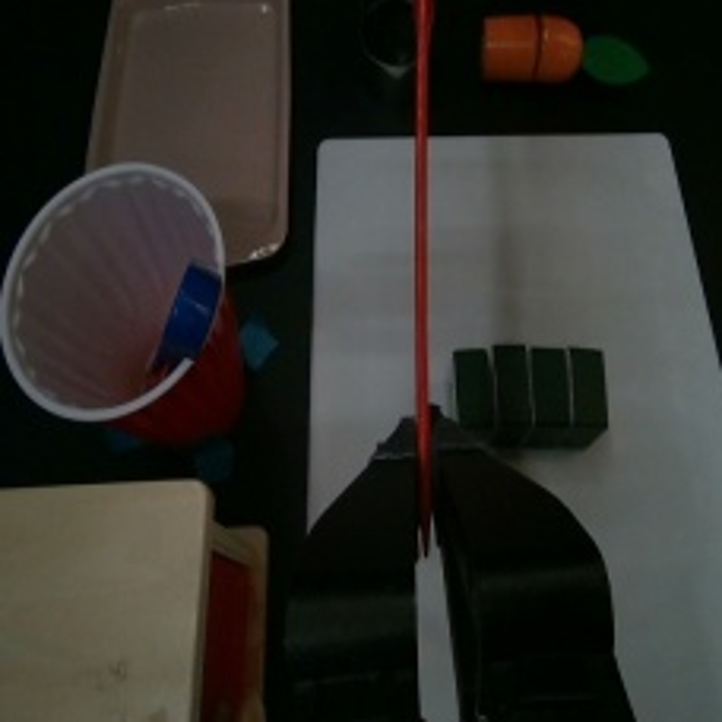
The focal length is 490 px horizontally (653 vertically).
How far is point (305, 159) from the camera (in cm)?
36.3
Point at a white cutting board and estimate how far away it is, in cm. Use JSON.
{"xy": [634, 270], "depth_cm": 33.0}
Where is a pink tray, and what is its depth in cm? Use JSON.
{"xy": [188, 68], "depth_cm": 38.7}
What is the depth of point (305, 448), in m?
0.297
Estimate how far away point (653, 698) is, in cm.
25.3
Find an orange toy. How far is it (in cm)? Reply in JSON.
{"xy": [533, 42], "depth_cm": 35.6}
